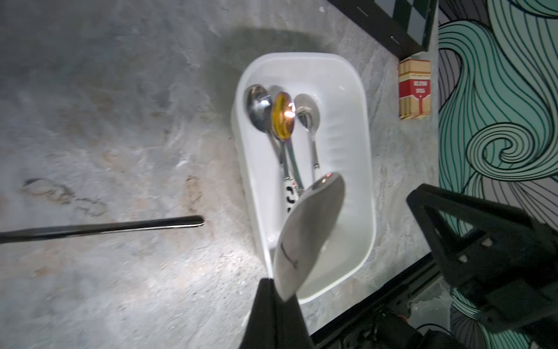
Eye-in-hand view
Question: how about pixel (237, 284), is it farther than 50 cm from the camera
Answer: nope

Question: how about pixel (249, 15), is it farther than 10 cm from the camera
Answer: yep

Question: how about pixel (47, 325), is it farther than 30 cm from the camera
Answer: nope

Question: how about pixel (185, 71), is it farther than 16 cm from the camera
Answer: yep

